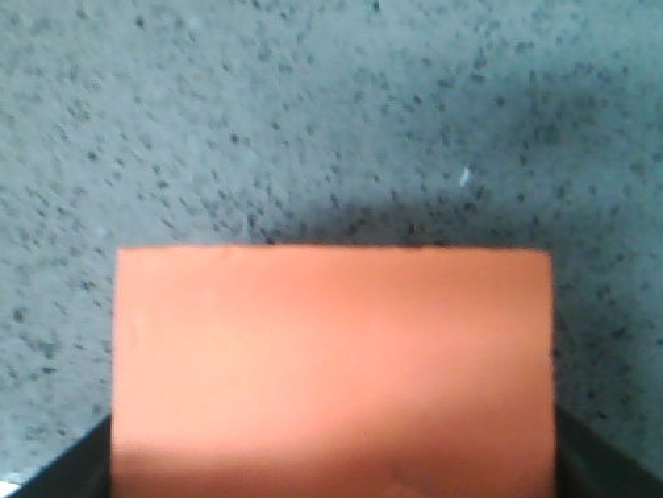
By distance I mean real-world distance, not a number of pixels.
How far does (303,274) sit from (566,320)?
0.094 m

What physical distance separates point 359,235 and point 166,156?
52mm

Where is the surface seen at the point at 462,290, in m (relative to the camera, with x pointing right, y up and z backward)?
(0.017, -0.005, -0.086)

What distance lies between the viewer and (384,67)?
0.165 m

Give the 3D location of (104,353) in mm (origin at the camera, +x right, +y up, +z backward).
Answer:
(-54, -25, -155)

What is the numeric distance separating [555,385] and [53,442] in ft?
0.389

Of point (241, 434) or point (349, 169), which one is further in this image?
point (349, 169)

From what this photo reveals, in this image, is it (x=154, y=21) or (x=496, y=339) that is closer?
(x=496, y=339)

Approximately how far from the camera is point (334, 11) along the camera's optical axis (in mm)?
167

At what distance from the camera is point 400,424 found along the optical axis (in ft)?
0.269

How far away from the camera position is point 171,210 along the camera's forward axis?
0.160 m

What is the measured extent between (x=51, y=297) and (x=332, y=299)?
0.099 metres

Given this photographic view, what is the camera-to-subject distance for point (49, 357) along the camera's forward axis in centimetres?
15.5

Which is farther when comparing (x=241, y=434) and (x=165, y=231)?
(x=165, y=231)

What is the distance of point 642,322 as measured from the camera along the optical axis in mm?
157

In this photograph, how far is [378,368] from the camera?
83 mm

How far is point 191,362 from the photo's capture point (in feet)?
0.273

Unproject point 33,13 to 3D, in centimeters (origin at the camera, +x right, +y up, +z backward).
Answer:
(-7.7, 6.0, -16.7)

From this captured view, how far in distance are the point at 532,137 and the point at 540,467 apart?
10.1 cm

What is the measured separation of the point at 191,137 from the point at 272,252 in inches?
3.39

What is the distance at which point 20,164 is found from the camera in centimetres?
16.2
